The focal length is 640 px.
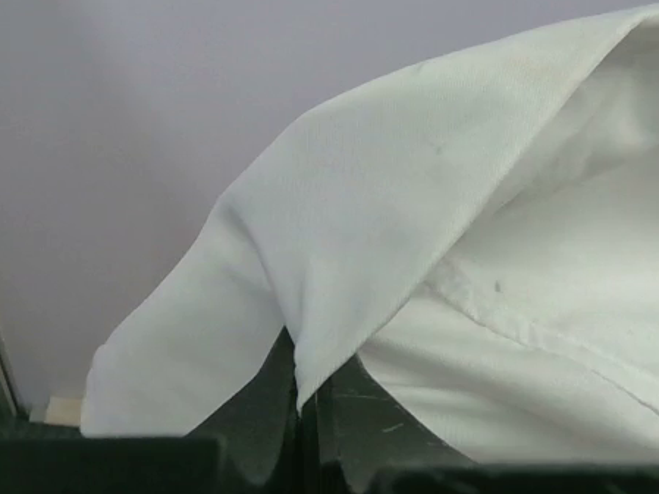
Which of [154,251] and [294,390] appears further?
[154,251]

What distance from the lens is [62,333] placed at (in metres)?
0.699

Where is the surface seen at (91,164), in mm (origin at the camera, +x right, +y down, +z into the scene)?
(-215, -74, 568)

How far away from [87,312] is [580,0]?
564 millimetres

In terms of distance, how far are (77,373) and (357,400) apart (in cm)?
72.4

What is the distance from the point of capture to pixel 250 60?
1.704 ft

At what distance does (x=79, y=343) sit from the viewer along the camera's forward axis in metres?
0.711

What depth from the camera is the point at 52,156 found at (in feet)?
1.831

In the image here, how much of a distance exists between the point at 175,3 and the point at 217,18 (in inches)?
1.33

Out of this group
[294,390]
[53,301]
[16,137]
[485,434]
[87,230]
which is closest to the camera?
[294,390]

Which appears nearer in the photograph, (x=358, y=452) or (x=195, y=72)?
(x=358, y=452)

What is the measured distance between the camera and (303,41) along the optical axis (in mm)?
514

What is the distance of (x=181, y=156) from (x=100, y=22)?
0.132m

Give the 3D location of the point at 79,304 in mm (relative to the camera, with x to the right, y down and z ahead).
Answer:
(-268, 61, 673)

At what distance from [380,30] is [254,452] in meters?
0.484

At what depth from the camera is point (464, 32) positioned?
52.1 centimetres

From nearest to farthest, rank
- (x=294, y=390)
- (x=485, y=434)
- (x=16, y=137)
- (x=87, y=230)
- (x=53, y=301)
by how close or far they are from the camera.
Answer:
1. (x=294, y=390)
2. (x=485, y=434)
3. (x=16, y=137)
4. (x=87, y=230)
5. (x=53, y=301)

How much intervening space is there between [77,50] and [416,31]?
0.894 ft

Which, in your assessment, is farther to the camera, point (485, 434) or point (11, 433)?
point (11, 433)

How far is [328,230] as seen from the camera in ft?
0.402

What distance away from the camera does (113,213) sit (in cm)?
60.3

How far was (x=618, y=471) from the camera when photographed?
0.110ft

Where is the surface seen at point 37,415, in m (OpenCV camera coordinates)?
(-0.349, 0.201, 0.743)
